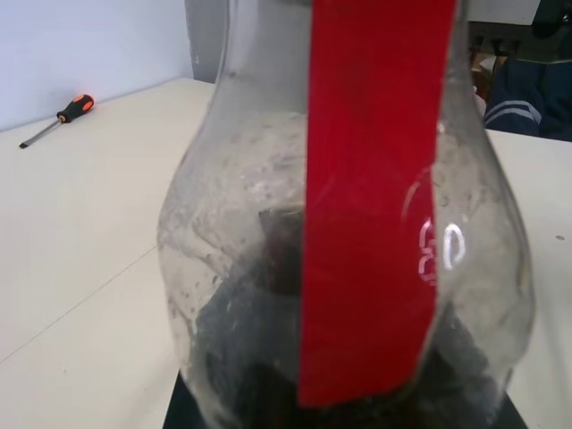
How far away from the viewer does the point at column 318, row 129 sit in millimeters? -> 70
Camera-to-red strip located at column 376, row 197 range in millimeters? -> 68
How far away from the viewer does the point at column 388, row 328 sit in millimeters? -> 61
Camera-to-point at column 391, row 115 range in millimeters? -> 70
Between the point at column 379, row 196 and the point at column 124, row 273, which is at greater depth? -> point at column 124, row 273
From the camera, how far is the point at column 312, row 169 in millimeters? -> 69
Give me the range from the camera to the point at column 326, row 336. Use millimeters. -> 61
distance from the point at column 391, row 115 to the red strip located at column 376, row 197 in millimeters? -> 17
